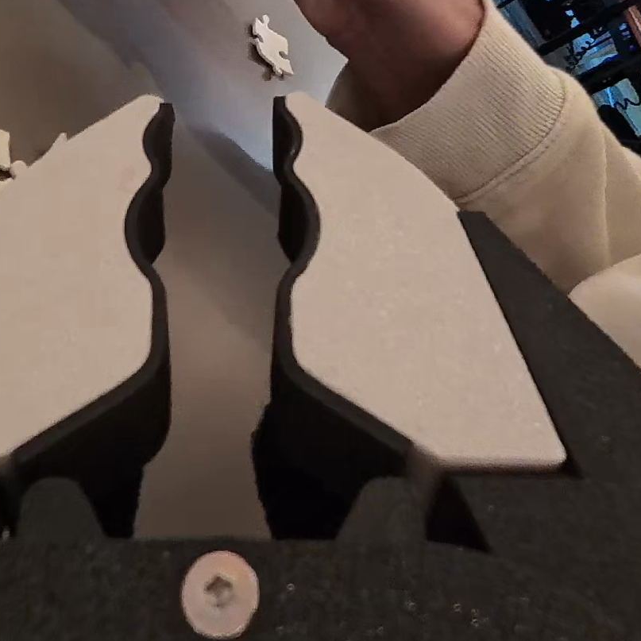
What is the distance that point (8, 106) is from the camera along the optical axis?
0.18 m

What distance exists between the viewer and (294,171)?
10.0 centimetres

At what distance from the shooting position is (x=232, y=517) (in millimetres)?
213

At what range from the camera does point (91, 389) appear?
7.0cm

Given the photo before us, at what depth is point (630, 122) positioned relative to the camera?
360.1 centimetres

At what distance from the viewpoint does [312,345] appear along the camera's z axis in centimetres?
7.8

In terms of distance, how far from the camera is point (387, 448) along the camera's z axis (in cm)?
7.1

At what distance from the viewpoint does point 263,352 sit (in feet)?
0.81
